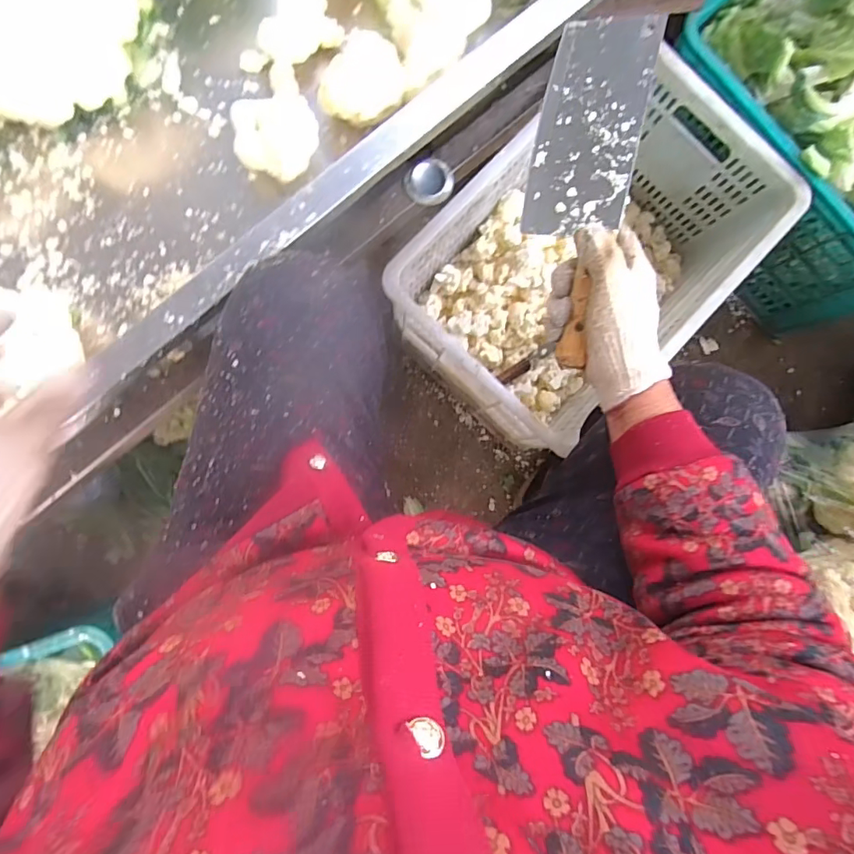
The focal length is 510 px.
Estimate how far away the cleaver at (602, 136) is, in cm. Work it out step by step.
Edges: (615, 15), (566, 235)
Actual size ≈ 19.8 cm
Size in pixels = √((615 − 566)² + (235 − 15)²) = 225 px
Distance = focal length × actual size ÷ size in pixels = 510 × 19.8 ÷ 225 = 44.9 cm
